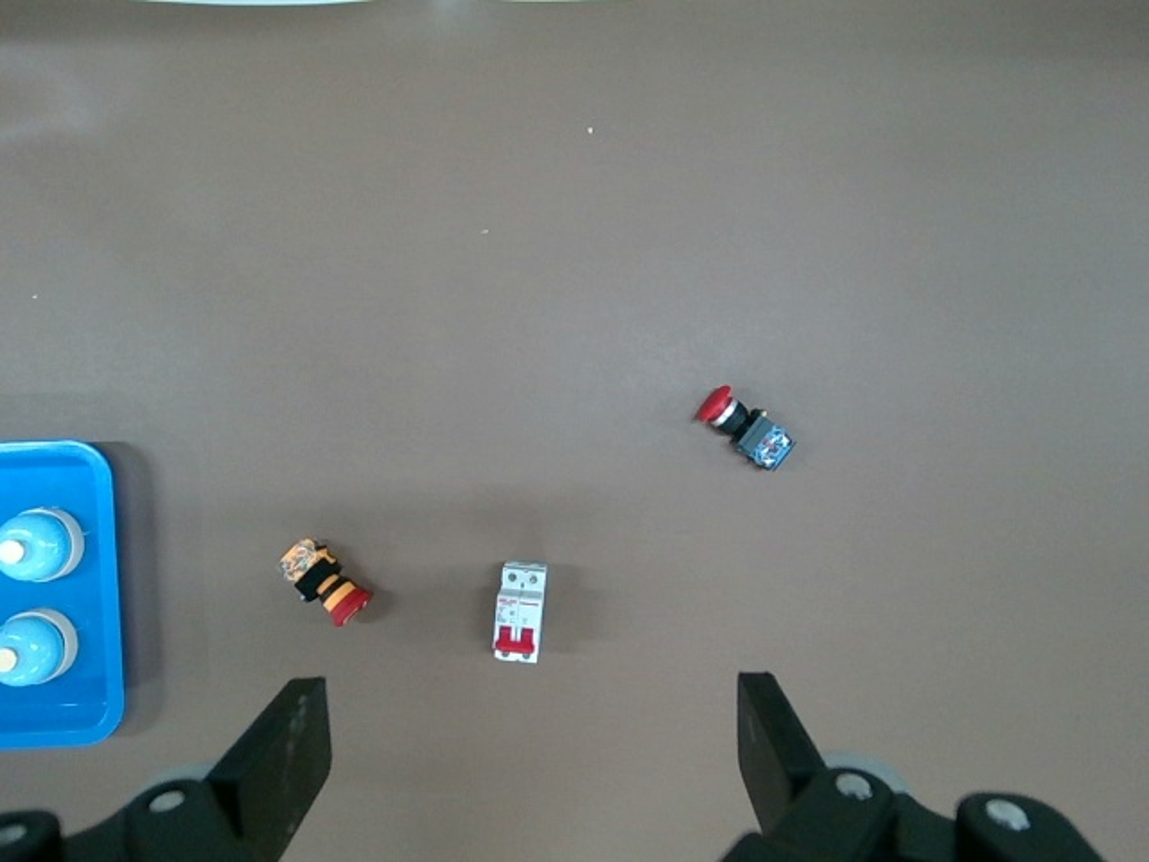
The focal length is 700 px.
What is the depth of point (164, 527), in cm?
61.8
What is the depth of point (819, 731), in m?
0.616
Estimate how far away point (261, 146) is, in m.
0.610
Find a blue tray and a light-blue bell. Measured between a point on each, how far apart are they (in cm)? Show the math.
Blue tray: pixel (61, 474), depth ≈ 61.4 cm
Light-blue bell: pixel (42, 539), depth ≈ 58.2 cm
Offset across the image ≈ 5.3 cm
Depth offset = 61.4 − 58.2 = 3.2 cm
Total distance = √(offset across the image² + depth offset²) = √(5.3² + 3.2²) = 6.2 cm
